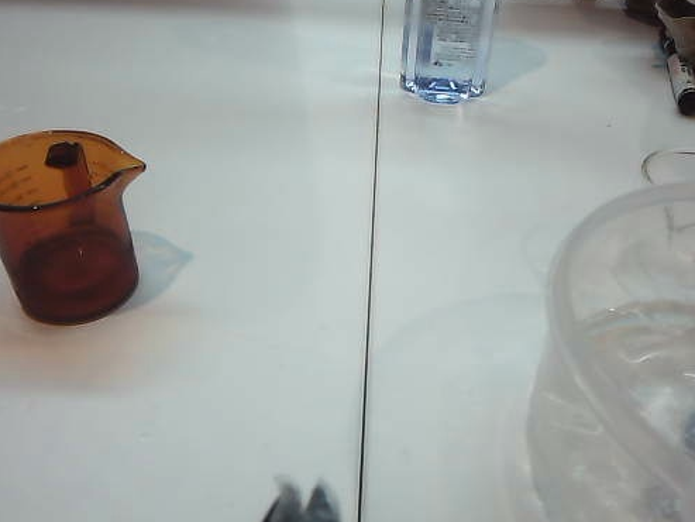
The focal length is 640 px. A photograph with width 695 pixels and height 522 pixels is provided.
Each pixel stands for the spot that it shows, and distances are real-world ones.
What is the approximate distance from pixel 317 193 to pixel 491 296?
0.375ft

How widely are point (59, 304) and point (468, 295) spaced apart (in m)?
0.175

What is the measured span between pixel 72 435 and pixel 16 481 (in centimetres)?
2.2

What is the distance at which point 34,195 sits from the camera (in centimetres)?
27.5

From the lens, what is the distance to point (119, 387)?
0.250 metres

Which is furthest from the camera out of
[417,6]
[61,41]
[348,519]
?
[61,41]

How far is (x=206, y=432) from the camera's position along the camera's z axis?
235 millimetres

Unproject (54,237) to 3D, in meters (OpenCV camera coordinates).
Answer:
(-0.110, -0.009, 0.246)

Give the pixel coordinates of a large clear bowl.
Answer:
[675,378]

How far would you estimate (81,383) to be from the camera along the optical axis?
25.1cm

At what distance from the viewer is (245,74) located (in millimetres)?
462

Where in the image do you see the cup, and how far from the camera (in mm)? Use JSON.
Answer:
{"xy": [52, 230], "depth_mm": 244}

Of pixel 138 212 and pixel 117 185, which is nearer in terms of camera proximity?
pixel 117 185

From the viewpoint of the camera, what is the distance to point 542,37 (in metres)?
0.532

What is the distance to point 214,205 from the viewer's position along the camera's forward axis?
1.118 feet

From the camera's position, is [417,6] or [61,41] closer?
[417,6]

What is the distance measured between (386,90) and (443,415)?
272mm

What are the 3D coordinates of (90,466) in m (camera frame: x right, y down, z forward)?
(-0.087, 0.070, 0.224)

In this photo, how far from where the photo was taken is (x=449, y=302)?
288 millimetres
